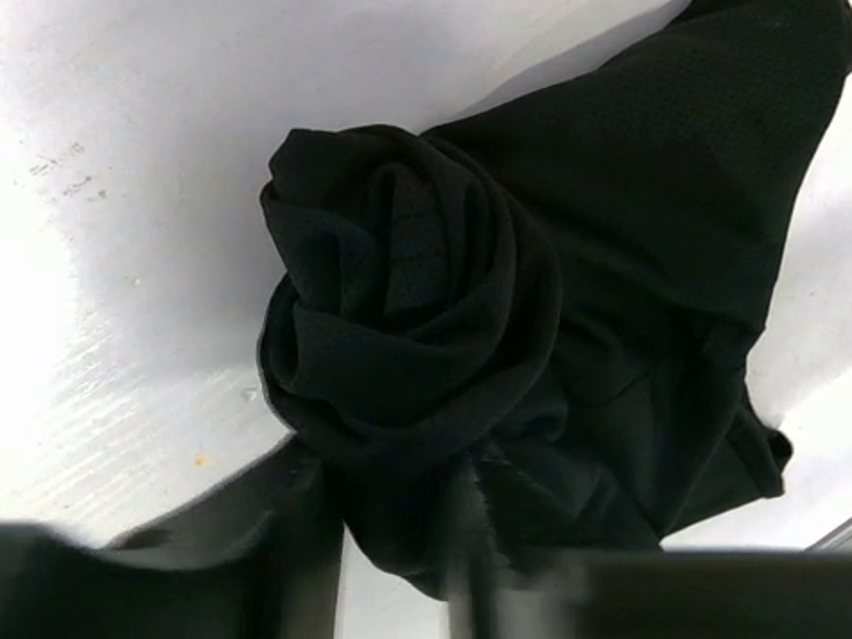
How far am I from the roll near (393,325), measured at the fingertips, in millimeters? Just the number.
41
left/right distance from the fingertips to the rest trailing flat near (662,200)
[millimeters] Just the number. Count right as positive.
+57
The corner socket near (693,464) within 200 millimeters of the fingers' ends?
no corner socket in view
